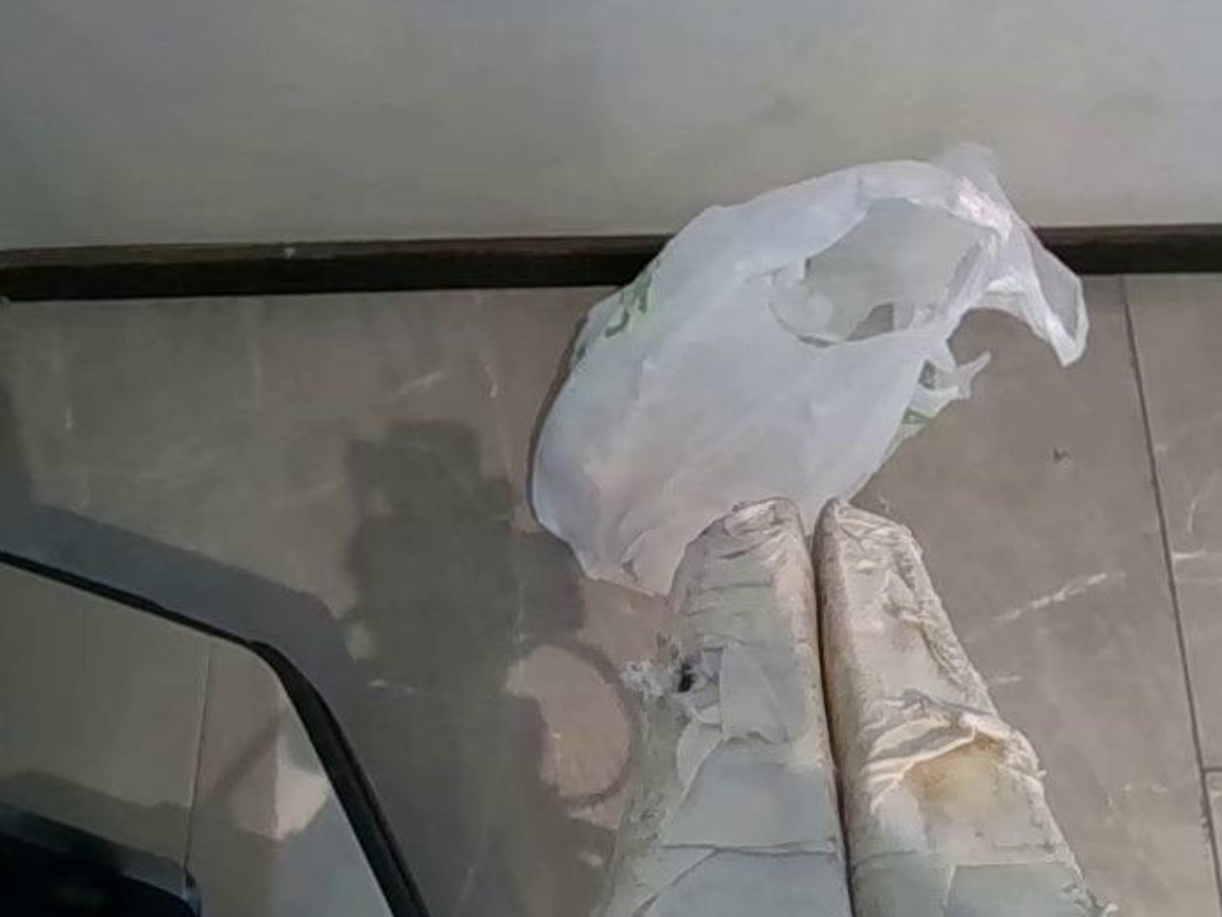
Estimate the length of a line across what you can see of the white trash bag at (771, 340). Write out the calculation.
True size: about 15.6 cm
Endpoints: (696, 219), (861, 484)
Size in the image = sqrt((861 - 696)^2 + (484 - 219)^2) = 312 px
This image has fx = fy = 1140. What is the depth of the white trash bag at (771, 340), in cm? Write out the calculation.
Depth = focal length * true size / size in the image = 1140 * 15.6 / 312 = 57.0 cm
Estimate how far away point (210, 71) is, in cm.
62.0
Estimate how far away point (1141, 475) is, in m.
0.798
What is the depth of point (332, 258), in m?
0.789
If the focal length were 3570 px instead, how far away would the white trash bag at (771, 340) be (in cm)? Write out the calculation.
Depth = focal length * true size / size in the image = 3570 * 15.6 / 312 = 178.5 cm
